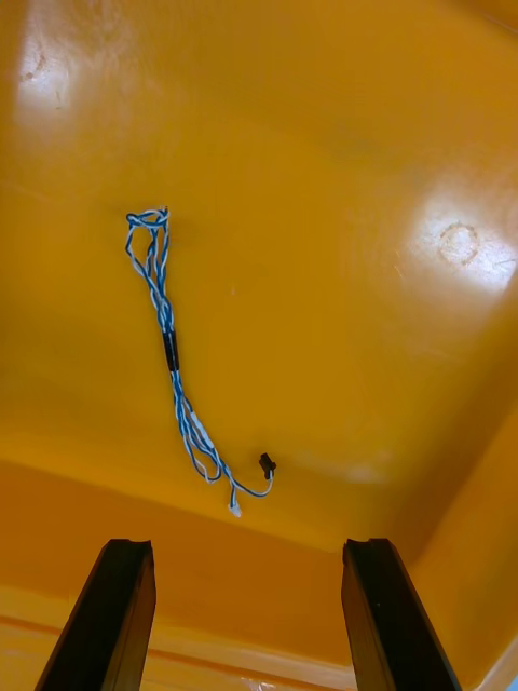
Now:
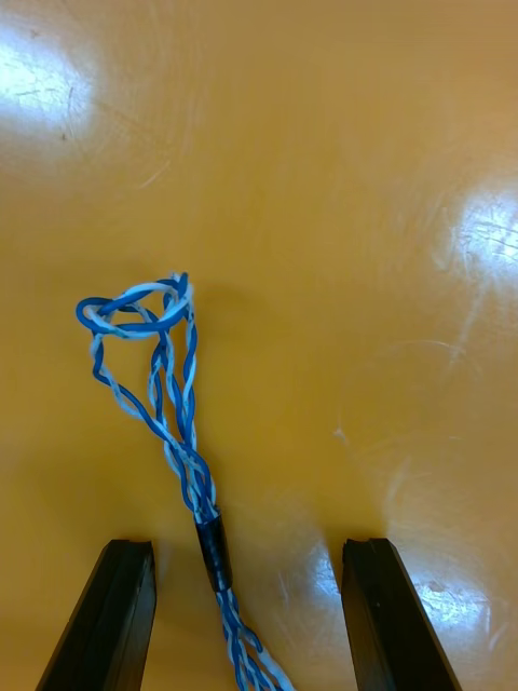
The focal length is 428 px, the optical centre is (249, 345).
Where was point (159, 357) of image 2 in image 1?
[151, 249]
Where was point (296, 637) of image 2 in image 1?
[210, 406]
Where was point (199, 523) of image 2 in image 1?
[164, 332]
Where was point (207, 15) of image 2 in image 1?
[181, 102]
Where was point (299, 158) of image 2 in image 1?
[217, 164]
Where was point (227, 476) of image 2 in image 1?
[179, 312]
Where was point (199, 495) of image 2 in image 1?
[165, 318]
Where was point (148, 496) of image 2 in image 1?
[140, 321]
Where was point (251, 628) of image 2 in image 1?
[188, 398]
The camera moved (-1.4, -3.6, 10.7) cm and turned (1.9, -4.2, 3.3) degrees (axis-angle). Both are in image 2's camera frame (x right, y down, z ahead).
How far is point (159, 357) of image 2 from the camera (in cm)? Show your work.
In image 1: (151, 249)
Lens distortion: small
With the camera's turn undone = (151, 249) rotated by (-1.9, 4.2, -3.3) degrees = (179, 270)
Disparity in y = 270 - 357 = -87 px
Pixels from centre = 270 - 345 = -75 px
Depth = (focal length × move down - pixels from centre × move ahead) / disparity = (428 × (-3.6) - (-75) × 10.7) / (-87) = (-1540.8 - (-802.5)) / (-87) = -738.3 / (-87) = 8.5 cm
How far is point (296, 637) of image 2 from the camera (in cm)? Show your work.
In image 1: (210, 406)
Lens distortion: small
With the camera's turn undone = (210, 406) rotated by (-1.9, 4.2, -3.3) degrees = (245, 422)
Disparity in y = 422 - 637 = -215 px
Pixels from centre = 422 - 345 = 77 px
Depth = (focal length × move down - pixels from centre × move ahead) / disparity = (428 × (-3.6) - 77 × 10.7) / (-215) = (-1540.8 - 823.9) / (-215) = -2364.7 / (-215) = 11.0 cm
